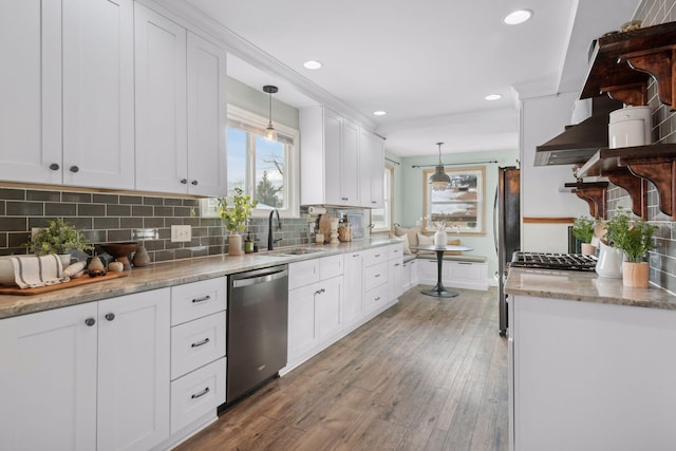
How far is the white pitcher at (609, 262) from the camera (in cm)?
179.4
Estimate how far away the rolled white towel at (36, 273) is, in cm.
150.4
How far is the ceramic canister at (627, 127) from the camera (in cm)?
150.5
